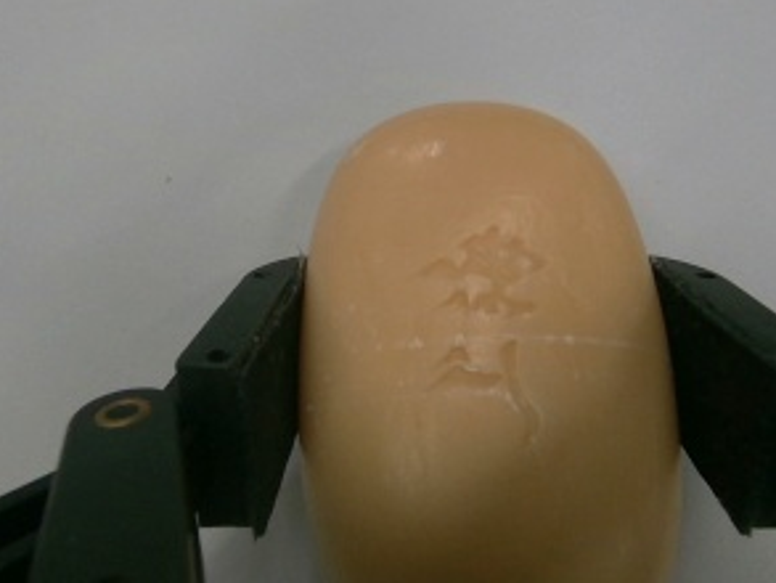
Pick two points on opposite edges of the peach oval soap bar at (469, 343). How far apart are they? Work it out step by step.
Actual size ≈ 5.0 cm
Edge pixels: (303, 343), (666, 343)
Size in the image = 666 − 303 = 363 px
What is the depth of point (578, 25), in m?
0.135
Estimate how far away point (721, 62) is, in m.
0.130
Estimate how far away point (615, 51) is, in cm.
13.2
